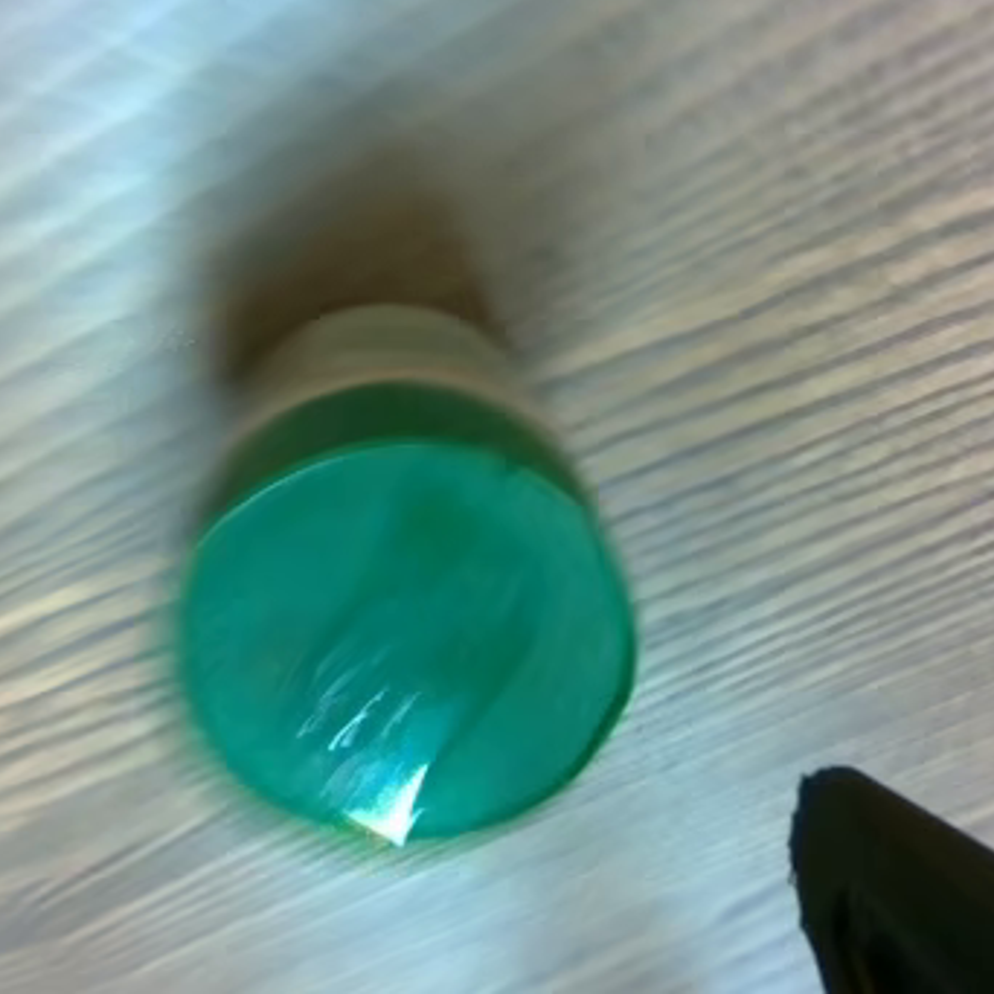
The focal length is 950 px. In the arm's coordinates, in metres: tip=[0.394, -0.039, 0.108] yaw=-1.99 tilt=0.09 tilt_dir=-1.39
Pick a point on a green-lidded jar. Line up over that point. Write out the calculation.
Green-lidded jar: at (408, 611)
Where the gripper would land: (385, 629)
Gap right in the image ≈ 0.003 m
Gap up in the image ≈ 0.003 m
Image right, in the arm's axes = (cos(yaw), sin(yaw)) = (cos(-1.99), sin(-1.99)) = (-0.407, -0.913)
Image up, in the arm's axes = (-sin(yaw), cos(yaw)) = (0.913, -0.407)
Move = gap right × image right + gap up × image up = 0.003 × (-0.407, -0.913) + 0.003 × (0.913, -0.407) = (0.002, -0.004) m
Target = tip + move = (0.394, -0.039) + (0.002, -0.004) = (0.396, -0.043) m
Distance to move = √(0.002² + (-0.004)²) = 0.004 m
Already lined up (within 0.02 m)? 0.004 < 0.02, so yes
